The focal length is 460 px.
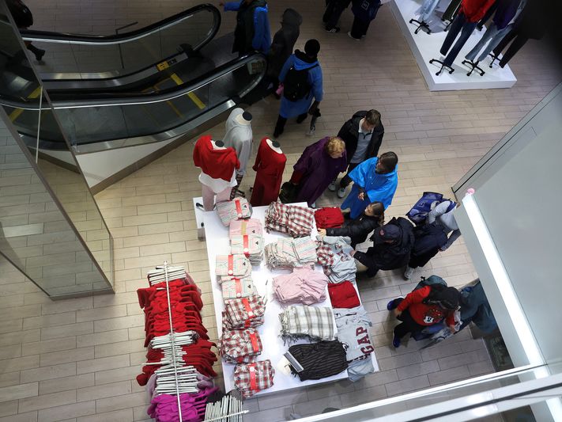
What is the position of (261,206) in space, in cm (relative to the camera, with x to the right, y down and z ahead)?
(-25, -6, 588)

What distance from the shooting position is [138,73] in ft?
24.6

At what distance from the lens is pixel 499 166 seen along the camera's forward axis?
6849 mm

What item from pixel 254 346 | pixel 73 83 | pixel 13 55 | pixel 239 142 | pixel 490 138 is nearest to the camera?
pixel 13 55

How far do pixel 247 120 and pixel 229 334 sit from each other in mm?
2424

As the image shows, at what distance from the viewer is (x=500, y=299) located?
477 cm

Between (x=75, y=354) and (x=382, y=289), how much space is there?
159 inches

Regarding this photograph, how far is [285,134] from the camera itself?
302 inches

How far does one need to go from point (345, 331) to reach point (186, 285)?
1820 mm

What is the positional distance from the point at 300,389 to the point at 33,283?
3.45 metres

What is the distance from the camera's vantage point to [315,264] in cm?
543

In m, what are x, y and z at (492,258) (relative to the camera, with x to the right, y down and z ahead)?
(2.25, 0.51, 4.93)

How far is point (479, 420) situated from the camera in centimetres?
413

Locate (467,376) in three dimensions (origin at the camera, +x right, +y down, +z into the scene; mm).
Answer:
(2461, 2180, 6105)

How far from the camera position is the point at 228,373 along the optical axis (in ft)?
15.2

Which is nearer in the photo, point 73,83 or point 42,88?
point 42,88

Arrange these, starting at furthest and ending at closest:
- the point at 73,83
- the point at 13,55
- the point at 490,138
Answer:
the point at 490,138, the point at 73,83, the point at 13,55

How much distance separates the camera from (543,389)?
2.31 meters

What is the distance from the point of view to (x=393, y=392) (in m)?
5.80

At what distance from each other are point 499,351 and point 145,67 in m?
6.76

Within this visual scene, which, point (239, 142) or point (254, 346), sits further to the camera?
point (239, 142)

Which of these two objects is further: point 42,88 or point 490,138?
point 490,138

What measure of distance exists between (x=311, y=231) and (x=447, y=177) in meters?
3.40
